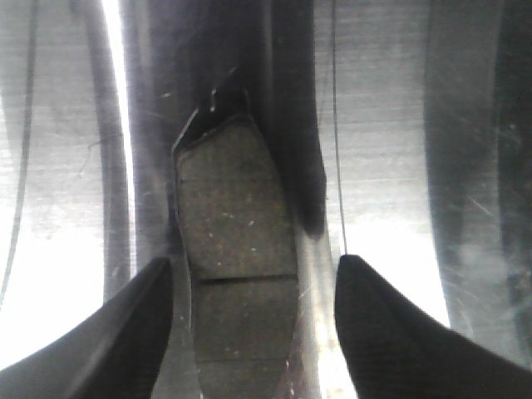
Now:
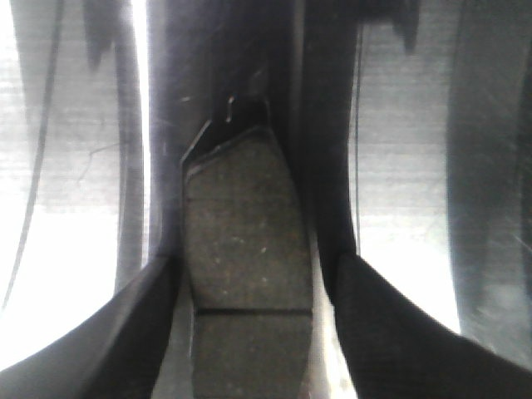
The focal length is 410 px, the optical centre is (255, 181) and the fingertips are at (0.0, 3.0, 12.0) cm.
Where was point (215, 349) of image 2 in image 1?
[213, 316]
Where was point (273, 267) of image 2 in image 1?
[261, 237]
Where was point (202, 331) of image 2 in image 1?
[200, 300]
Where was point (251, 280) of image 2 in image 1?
[242, 250]
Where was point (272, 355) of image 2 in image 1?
[264, 318]
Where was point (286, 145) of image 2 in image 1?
[264, 130]
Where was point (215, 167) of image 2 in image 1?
[204, 151]
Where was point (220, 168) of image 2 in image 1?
[208, 151]
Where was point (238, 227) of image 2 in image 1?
[227, 203]
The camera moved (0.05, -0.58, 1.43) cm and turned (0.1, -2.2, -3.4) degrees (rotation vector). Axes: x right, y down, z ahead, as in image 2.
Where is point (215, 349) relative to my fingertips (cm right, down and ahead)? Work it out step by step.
Same point in image 1: (213, 316)
Lens distortion: small
Without the rotation = (213, 316) rotated by (-0.1, 2.2, 3.4) degrees = (221, 314)
Disparity in y = 314 - 349 = -35 px
Pixels from centre = 314 - 181 = 133 px
Depth = (focal length * move down - pixels from centre * move ahead) / disparity = (410 * (-0.58) - 133 * 1.43) / (-35) = (-237.8 - 190.19) / (-35) = -427.99 / (-35) = 12.2 cm
Right of the camera = (x - centre x) * depth / focal length = (215 - 255) * 12.2 / 410 = -1.2 cm
Down from the camera = (y - centre y) * depth / focal length = (349 - 181) * 12.2 / 410 = 5.0 cm
Offset = (right, down, depth) - fingertips = (-1.2, 5.0, 12.2) - (0.0, 3.0, 12.0) = (-1.2, 2.0, 0.2) cm
Between the fingers? no
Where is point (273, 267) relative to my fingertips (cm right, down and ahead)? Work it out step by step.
Same point in image 1: (261, 237)
Lens distortion: small
Without the rotation = (261, 237) rotated by (-0.1, 2.2, 3.4) degrees = (273, 239)
Disparity in y = 239 - 267 = -28 px
Pixels from centre = 239 - 181 = 58 px
Depth = (focal length * move down - pixels from centre * move ahead) / disparity = (410 * (-0.58) - 58 * 1.43) / (-28) = (-237.8 - 82.94) / (-28) = -320.74 / (-28) = 11.5 cm
Right of the camera = (x - centre x) * depth / focal length = (273 - 255) * 11.5 / 410 = 0.5 cm
Down from the camera = (y - centre y) * depth / focal length = (267 - 181) * 11.5 / 410 = 2.4 cm
Offset = (right, down, depth) - fingertips = (0.5, 2.4, 11.5) - (0.0, 3.0, 12.0) = (0.5, -0.6, -0.5) cm
Between the fingers? yes
